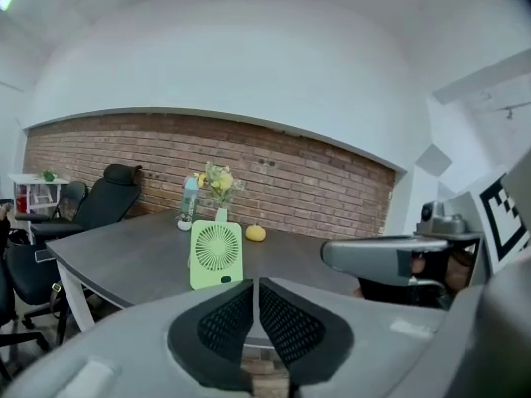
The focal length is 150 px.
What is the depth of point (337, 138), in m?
0.849
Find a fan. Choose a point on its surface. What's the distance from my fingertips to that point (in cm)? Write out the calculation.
Where the fingertips would meet: pixel (269, 273), depth ≈ 11.0 cm
Fan: pixel (216, 252), depth ≈ 34.9 cm
Ahead = object depth − fingertip depth = 34.9 − 11.0 = 23.9 cm
Right of the fingertips ≈ -11.1 cm
Down from the fingertips ≈ 6.4 cm
Distance = √(ahead² + right² + down²) = √(23.9² + (-11.1)² + 6.4²) = 27.1 cm
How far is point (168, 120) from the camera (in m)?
0.924
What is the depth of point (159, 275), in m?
0.315
